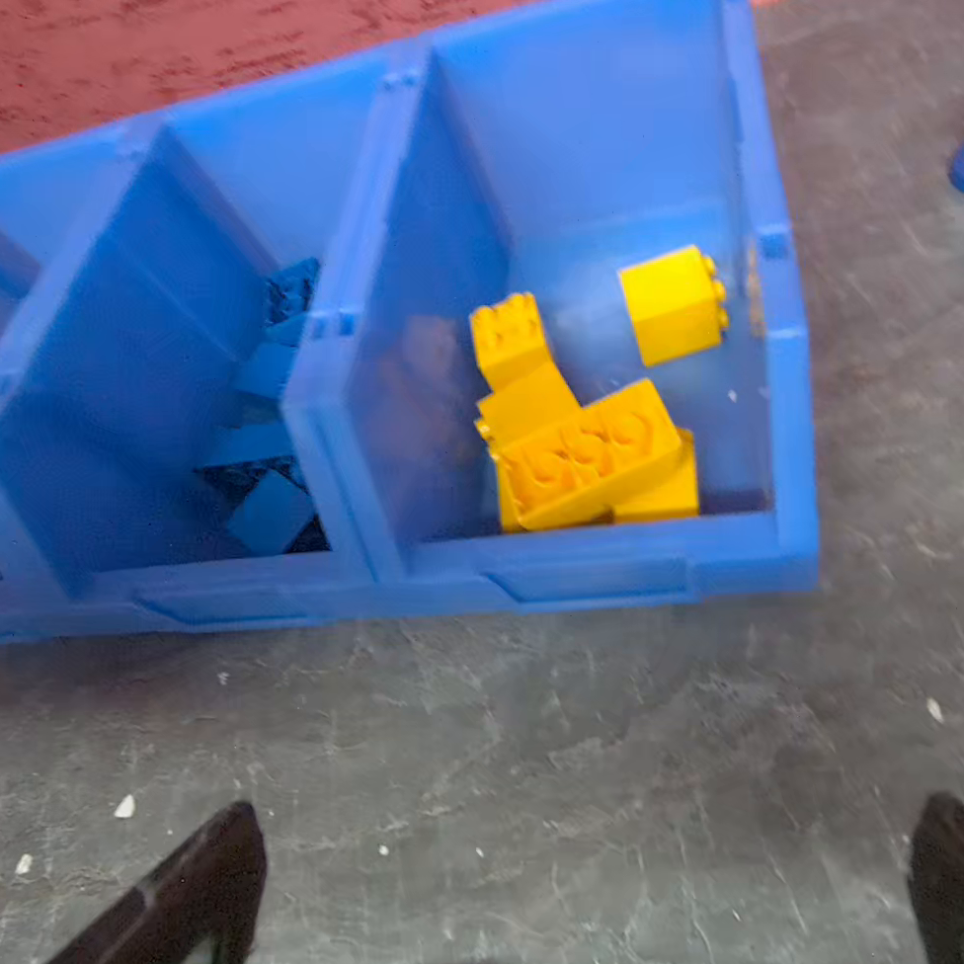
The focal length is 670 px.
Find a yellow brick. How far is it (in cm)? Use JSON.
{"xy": [508, 329], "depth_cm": 30.4}
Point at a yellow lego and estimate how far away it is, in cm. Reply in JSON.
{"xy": [673, 288], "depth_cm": 30.2}
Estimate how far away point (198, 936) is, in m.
0.081
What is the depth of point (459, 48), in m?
0.304
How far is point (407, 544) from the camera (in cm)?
23.7
